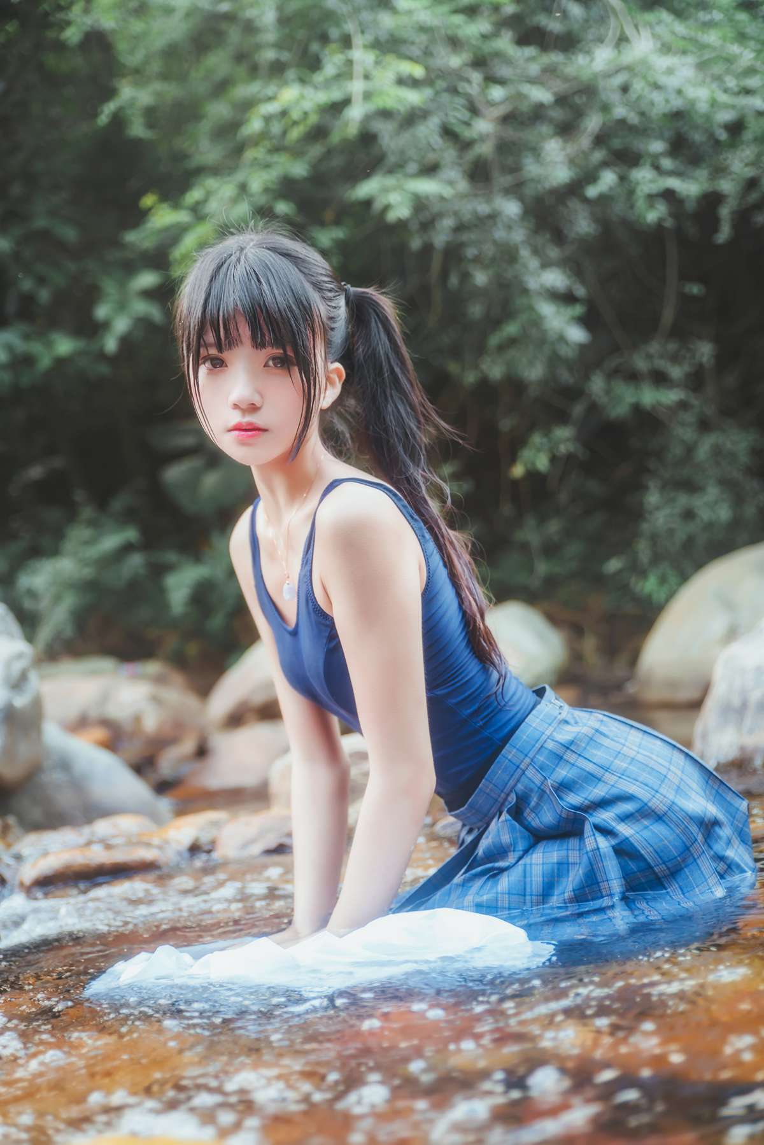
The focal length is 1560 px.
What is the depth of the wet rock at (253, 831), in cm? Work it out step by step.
Edge pixels: (215, 841), (291, 829)
True size: about 10.3 cm
Apparent size = sqrt((291 - 215)^2 + (841 - 829)^2) = 77 px
Depth = focal length * true size / apparent size = 1560 * 10.3 / 77 = 208.7 cm
